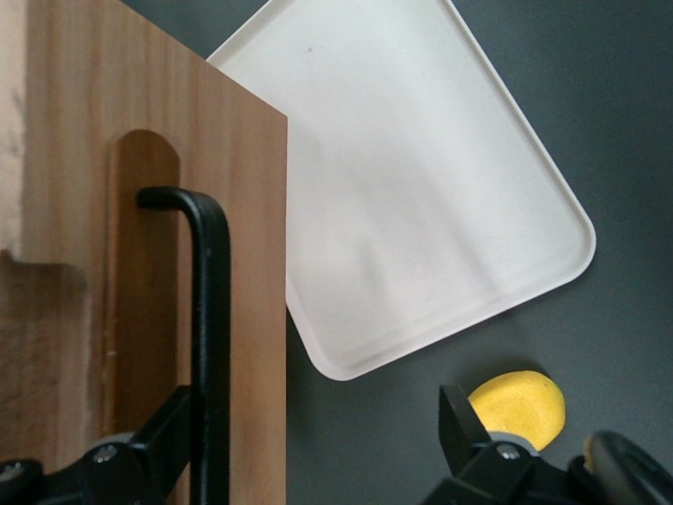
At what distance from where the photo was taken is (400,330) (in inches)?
14.54

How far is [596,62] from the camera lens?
31.2 cm

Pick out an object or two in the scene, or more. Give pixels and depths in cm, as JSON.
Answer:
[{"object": "drawer", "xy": [148, 242], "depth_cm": 14.9}, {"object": "thin black bar handle", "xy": [212, 317], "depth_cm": 13.0}]

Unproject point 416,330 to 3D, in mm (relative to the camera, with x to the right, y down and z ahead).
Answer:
(67, 70, 363)

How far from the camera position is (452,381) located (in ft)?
1.155

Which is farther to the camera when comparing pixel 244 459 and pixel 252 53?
pixel 252 53

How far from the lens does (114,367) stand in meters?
0.133

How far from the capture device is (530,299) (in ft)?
1.077

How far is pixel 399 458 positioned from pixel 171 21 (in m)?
0.554

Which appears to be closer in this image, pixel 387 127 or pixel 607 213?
pixel 607 213

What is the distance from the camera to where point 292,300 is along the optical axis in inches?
16.24

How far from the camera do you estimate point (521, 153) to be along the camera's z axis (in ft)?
1.090

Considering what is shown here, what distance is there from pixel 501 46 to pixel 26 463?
39.3 cm

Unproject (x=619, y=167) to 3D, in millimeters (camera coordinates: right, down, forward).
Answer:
(211, -65, 305)

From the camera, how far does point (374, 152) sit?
383 millimetres

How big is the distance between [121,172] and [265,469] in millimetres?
164

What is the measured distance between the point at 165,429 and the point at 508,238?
0.296 meters
